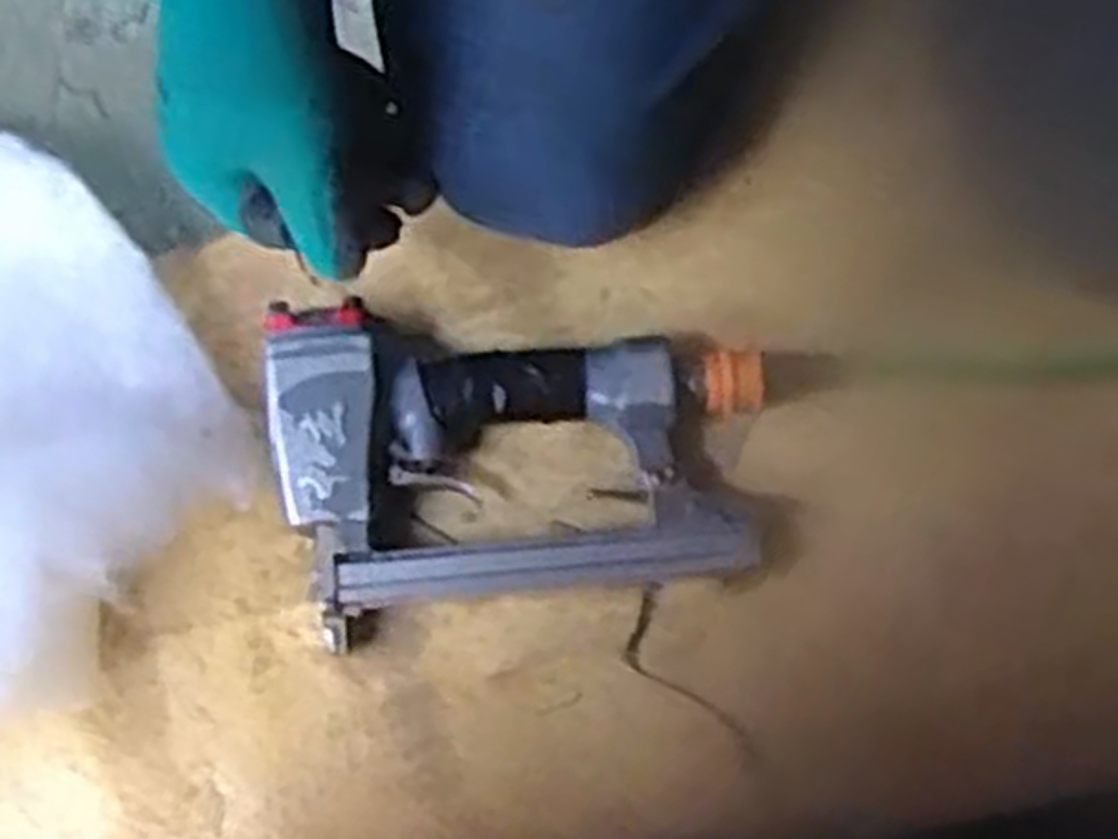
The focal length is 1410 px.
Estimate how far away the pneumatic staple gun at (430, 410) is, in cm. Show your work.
Opposite edges: (261, 391), (766, 391)
True size ~ 20.8 cm
Size in the image = 766 - 261 = 505 px
Depth = focal length * true size / size in the image = 1410 * 20.8 / 505 = 58.1 cm
